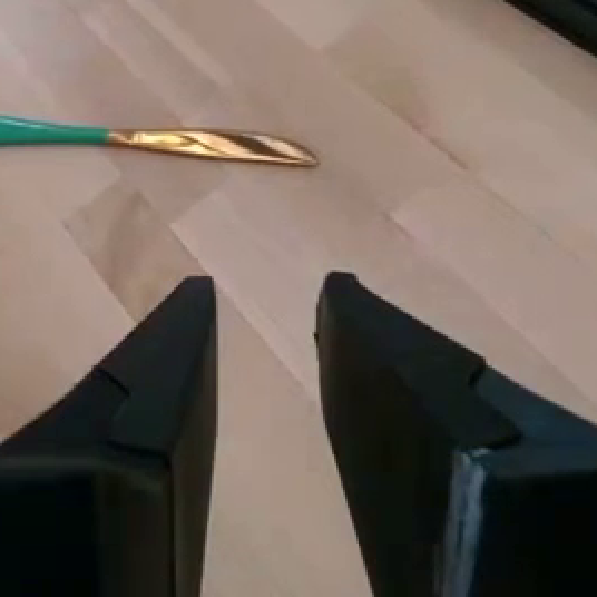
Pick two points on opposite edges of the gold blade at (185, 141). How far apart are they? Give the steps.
True size ≈ 12.5 cm
Opposite edges: (109, 136), (309, 151)
Apparent size = sqrt((309 - 109)^2 + (151 - 136)^2) = 201 px
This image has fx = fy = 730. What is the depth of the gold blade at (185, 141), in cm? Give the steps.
Distance = focal length * true size / apparent size = 730 * 12.5 / 201 = 45.4 cm
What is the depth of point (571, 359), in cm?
32.3
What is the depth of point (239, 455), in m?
0.342
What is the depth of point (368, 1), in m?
0.454
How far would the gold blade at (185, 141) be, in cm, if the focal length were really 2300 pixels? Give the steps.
Distance = focal length * true size / apparent size = 2300 * 12.5 / 201 = 143.0 cm
